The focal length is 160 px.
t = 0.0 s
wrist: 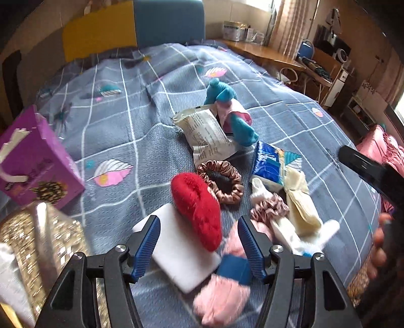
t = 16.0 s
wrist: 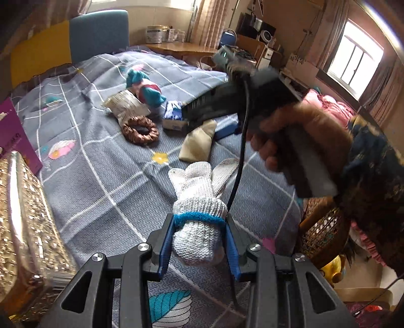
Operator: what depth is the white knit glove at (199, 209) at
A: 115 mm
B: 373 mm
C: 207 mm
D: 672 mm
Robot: A
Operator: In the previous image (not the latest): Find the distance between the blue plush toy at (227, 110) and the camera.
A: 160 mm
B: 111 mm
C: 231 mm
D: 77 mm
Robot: C
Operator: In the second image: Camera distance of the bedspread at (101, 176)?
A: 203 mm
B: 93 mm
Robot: A
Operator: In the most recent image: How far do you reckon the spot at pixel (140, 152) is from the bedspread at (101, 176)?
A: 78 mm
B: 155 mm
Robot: A
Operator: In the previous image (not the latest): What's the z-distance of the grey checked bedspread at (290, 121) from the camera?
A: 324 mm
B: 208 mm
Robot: A
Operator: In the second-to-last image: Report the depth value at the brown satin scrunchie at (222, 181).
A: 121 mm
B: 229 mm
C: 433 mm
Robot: B
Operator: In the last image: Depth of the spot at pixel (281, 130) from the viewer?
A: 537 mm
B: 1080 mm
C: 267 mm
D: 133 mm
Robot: D
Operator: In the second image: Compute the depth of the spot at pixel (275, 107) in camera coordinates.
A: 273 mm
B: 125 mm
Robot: B
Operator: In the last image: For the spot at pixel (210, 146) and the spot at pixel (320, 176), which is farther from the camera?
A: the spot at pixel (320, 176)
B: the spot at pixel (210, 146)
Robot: B
